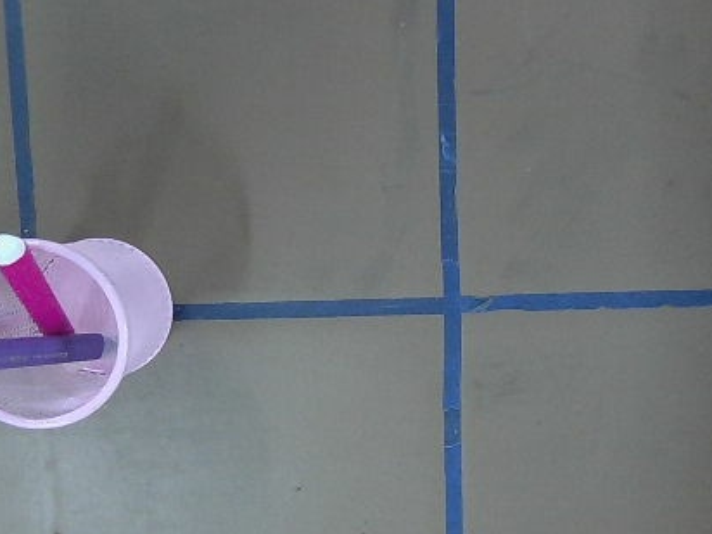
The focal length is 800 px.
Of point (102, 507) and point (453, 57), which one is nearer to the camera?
point (453, 57)

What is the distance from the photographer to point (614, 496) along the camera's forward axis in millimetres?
475

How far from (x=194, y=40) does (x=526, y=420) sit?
29.0 centimetres

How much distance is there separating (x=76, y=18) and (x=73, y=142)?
6.9cm

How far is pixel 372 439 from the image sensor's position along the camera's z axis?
47.6 cm

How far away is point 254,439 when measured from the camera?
478 millimetres

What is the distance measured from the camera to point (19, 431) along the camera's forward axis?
1.582 ft

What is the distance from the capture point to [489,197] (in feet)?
1.511

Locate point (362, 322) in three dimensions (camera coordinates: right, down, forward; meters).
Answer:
(0.004, 0.032, 0.469)

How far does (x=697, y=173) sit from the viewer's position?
0.456 metres

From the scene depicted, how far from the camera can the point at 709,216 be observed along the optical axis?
458mm

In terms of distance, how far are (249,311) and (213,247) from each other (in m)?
0.043

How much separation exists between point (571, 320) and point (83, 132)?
30.1cm

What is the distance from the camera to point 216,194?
18.30 inches

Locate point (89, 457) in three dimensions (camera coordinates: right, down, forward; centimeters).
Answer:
(-16.2, 11.5, 48.2)

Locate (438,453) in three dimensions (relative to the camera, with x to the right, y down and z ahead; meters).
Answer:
(0.049, 0.111, 0.475)

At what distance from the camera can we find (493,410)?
472mm

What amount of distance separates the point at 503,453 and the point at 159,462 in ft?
0.678

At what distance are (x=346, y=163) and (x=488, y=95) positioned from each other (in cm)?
8.8
